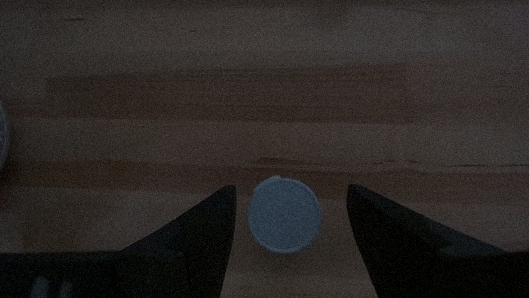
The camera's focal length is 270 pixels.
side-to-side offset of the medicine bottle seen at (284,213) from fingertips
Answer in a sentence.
Measured sideways from the fingers, the position of the medicine bottle seen at (284,213) is 0.2 inches to the left.
